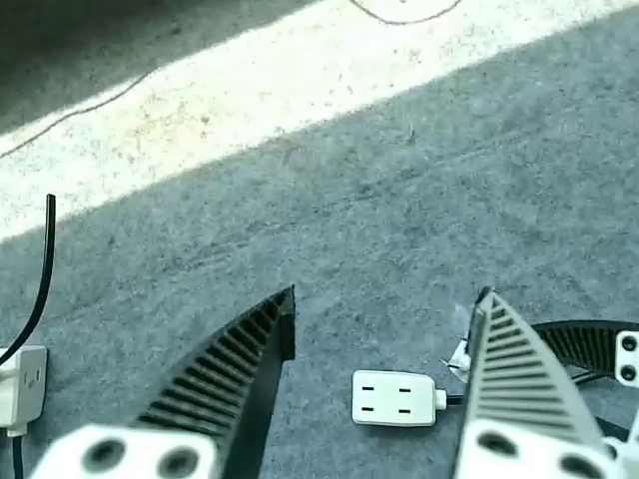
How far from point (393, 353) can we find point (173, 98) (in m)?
0.243

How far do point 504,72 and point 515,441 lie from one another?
0.299 metres

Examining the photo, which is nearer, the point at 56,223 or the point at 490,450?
the point at 490,450

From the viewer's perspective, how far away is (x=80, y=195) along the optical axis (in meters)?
0.332

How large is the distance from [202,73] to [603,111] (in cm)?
28.3

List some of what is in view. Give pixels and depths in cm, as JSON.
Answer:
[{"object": "outlet block", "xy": [396, 398], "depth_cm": 26.4}]

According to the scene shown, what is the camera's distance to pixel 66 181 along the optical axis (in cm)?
33.5

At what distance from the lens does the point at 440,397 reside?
26.9 centimetres

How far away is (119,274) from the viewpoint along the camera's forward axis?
31.6 cm

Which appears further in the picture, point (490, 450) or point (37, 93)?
point (37, 93)

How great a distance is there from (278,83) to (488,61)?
5.91 inches

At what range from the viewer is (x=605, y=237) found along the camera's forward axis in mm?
285

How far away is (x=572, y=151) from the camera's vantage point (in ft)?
0.977

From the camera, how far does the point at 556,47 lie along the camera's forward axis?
0.315 m

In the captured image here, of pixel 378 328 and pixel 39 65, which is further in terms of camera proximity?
pixel 39 65

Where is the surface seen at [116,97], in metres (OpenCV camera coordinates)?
(-0.154, -0.109, 0.345)

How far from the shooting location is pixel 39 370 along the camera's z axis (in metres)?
0.301

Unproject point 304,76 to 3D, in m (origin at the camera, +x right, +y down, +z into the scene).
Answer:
(-0.011, -0.120, 0.331)
